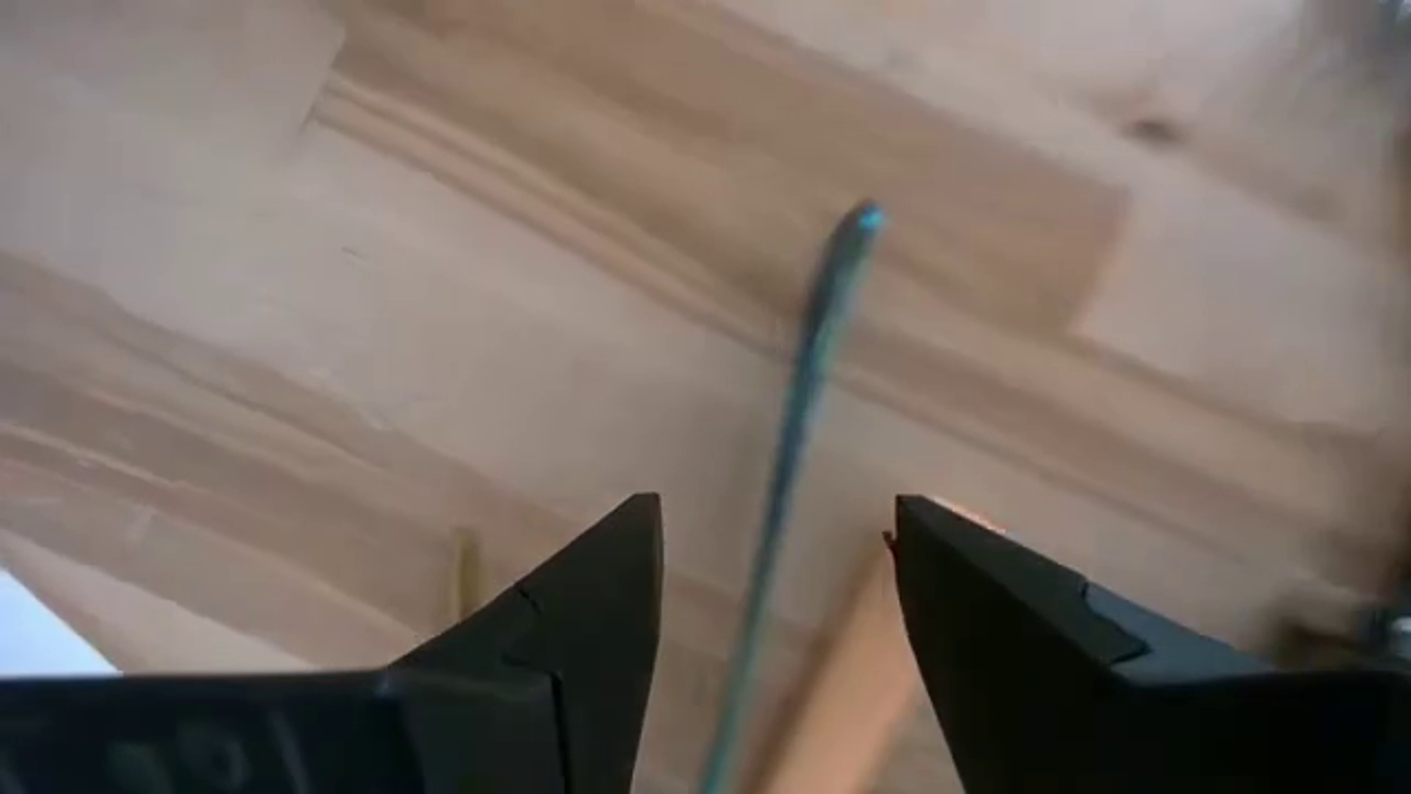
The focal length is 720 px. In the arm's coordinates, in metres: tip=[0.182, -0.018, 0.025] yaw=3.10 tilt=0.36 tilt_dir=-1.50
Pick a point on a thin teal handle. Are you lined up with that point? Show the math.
Thin teal handle: at (803, 409)
Spot straight below the gripper: (777, 482)
Error right in the image ≈ 0.005 m
Error up in the image ≈ 0.015 m
Image right, in the arm's axes = (cos(yaw), sin(yaw)) = (cos(3.10), sin(3.10)) = (-0.999, 0.042)
Image up, in the arm's axes = (-sin(yaw), cos(yaw)) = (-0.042, -0.999)
Move = error right × image right + error up × image up = 0.005 × (-0.999, 0.042) + 0.015 × (-0.042, -0.999) = (-0.006, -0.015) m
Goal = tip + move = (0.182, -0.018) + (-0.006, -0.015) = (0.176, -0.033) m
Distance to move = √((-0.006)² + (-0.015)²) = 0.016 m
Lined up (within 0.02 m)? 0.016 < 0.02, so yes
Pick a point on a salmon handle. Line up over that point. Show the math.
Salmon handle: at (849, 660)
Spot straight below the gripper: (777, 482)
Error right in the image ≈ 0.016 m
Error up in the image ≈ -0.037 m
Image right, in the arm's axes = (cos(yaw), sin(yaw)) = (cos(3.10), sin(3.10)) = (-0.999, 0.042)
Image up, in the arm's axes = (-sin(yaw), cos(yaw)) = (-0.042, -0.999)
Move = error right × image right + error up × image up = 0.016 × (-0.999, 0.042) + (-0.037) × (-0.042, -0.999) = (-0.014, 0.038) m
Goal = tip + move = (0.182, -0.018) + (-0.014, 0.038) = (0.168, 0.020) m
Distance to move = √((-0.014)² + 0.038²) = 0.040 m
Lined up to begin with (within 0.02 m)? 0.040 ≥ 0.02, so no
